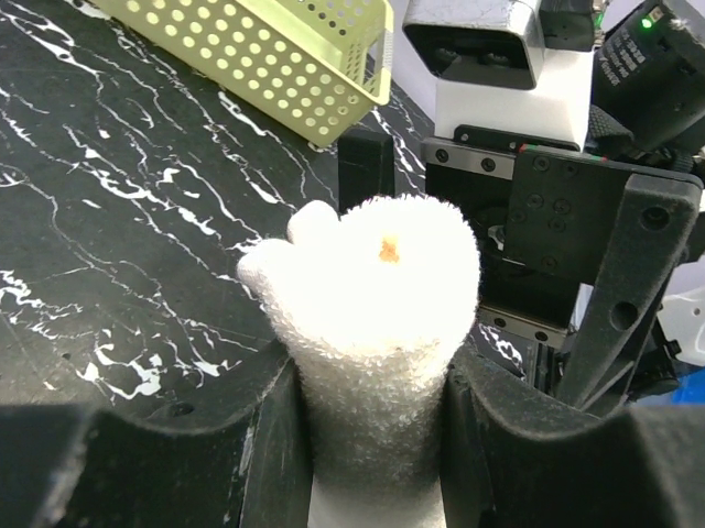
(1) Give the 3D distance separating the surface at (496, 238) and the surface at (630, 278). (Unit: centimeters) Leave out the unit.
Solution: 6.0
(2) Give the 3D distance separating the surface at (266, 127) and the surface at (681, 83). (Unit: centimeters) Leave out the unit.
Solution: 33.9
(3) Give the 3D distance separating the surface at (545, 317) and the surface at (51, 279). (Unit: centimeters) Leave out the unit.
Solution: 26.1
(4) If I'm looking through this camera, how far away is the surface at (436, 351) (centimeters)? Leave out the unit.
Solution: 9.3
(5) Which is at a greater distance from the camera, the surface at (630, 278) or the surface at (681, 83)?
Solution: surface at (681, 83)
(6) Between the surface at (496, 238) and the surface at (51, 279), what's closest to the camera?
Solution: surface at (496, 238)
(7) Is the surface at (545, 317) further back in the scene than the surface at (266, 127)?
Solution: No.
